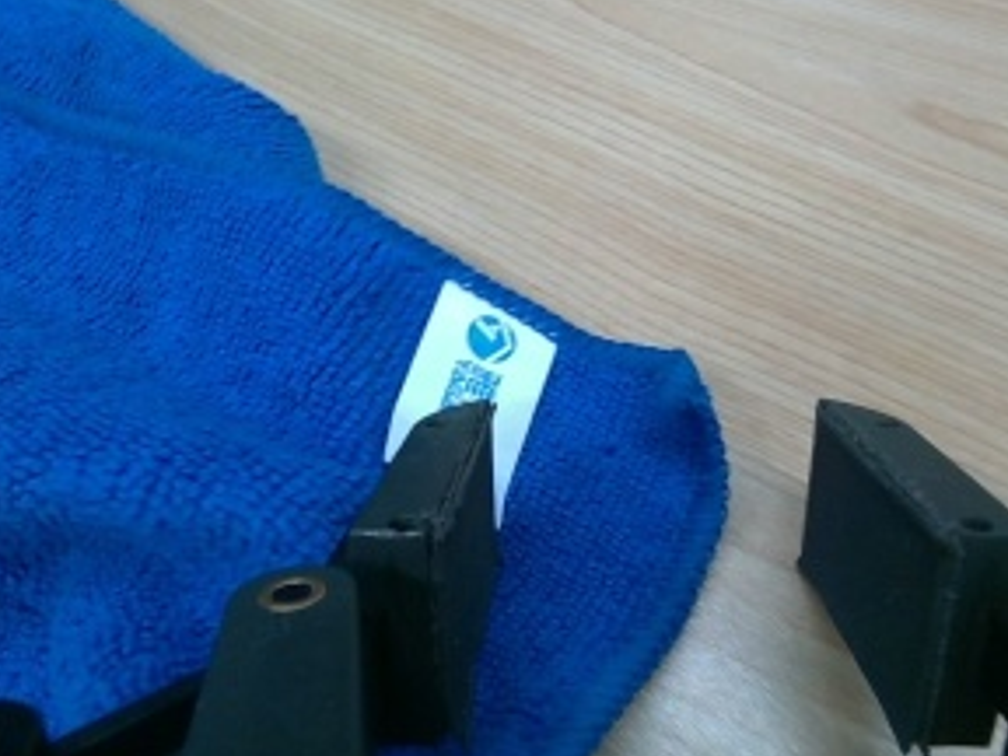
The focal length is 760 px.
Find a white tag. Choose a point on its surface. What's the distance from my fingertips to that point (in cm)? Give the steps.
Where the fingertips would meet: pixel (646, 456), depth ≈ 11.2 cm
White tag: pixel (481, 358), depth ≈ 10.8 cm
Ahead = object depth - fingertip depth = 10.8 - 11.2 = -0.4 cm
Right of the fingertips ≈ -2.4 cm
Down from the fingertips ≈ -1.4 cm
Total distance = sqrt(ahead^2 + right^2 + down^2) = sqrt((-0.4)^2 + (-2.4)^2 + (-1.4)^2) = 2.8 cm
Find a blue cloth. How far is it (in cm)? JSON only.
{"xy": [138, 306], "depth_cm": 12.2}
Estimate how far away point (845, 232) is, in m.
0.140
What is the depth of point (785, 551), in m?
0.110
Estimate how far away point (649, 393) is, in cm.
10.3
